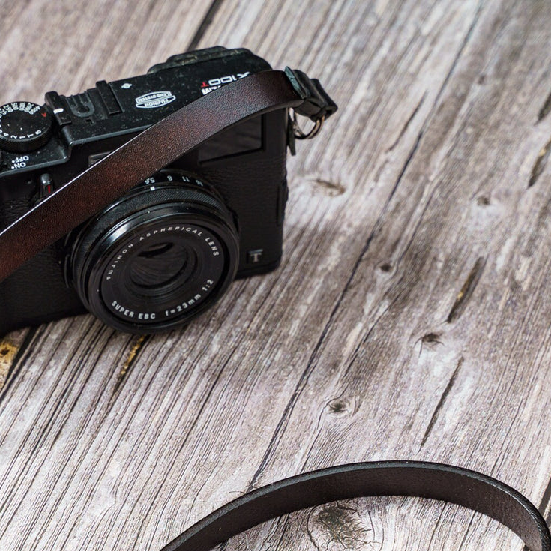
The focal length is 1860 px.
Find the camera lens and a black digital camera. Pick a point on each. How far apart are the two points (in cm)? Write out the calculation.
Camera lens: at (155, 255), depth ≈ 55.4 cm
Black digital camera: at (136, 230), depth ≈ 53.2 cm
Offset in the image plane ≈ 0.8 cm
Depth offset = 55.4 − 53.2 = 2.2 cm
Total distance = √(offset in the image plane² + depth offset²) = √(0.8² + 2.2²) = 2.3 cm
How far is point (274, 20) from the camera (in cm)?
66.4
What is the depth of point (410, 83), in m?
0.644
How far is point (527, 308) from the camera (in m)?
0.580
